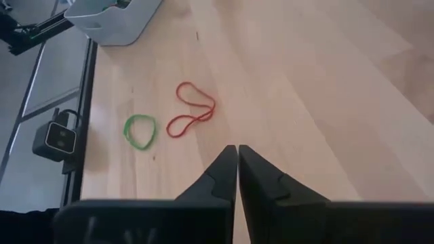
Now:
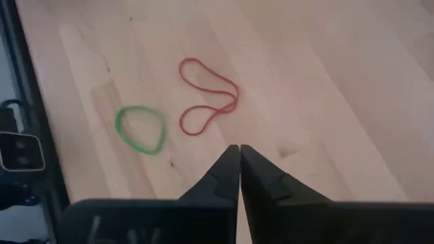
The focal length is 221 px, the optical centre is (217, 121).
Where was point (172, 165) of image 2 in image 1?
[154, 158]
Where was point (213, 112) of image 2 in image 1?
[192, 120]
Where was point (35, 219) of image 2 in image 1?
[57, 192]
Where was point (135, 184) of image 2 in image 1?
[125, 171]
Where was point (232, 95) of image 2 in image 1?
[210, 107]
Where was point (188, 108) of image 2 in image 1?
[175, 117]
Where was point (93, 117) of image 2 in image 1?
[113, 123]
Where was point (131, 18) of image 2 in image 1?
[155, 59]
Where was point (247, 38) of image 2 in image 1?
[231, 66]
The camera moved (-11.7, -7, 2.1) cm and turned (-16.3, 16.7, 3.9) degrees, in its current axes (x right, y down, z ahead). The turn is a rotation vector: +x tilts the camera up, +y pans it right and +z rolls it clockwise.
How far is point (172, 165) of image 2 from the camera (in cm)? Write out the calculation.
Same point in image 1: (154, 158)
Lens distortion: small
Without the rotation = (154, 158) rotated by (16.3, -16.7, -3.9) degrees = (77, 102)
Parallax in x = 77 − 172 = -95 px
Pixels from centre = 77 − 217 = -140 px
Depth = (focal length × move right − pixels from centre × move ahead) ÷ parallax = (221 × (-11.7) − (-140) × 2.1) ÷ (-95) = (-2585.7 − (-294)) ÷ (-95) = -2291.7 ÷ (-95) = 24.1 cm
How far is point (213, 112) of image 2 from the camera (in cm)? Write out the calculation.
Same point in image 1: (192, 120)
Lens distortion: small
Without the rotation = (192, 120) rotated by (16.3, -16.7, -3.9) degrees = (117, 56)
Parallax in x = 117 − 213 = -96 px
Pixels from centre = 117 − 217 = -100 px
Depth = (focal length × move right − pixels from centre × move ahead) ÷ parallax = (221 × (-11.7) − (-100) × 2.1) ÷ (-96) = (-2585.7 − (-210)) ÷ (-96) = -2375.7 ÷ (-96) = 24.7 cm
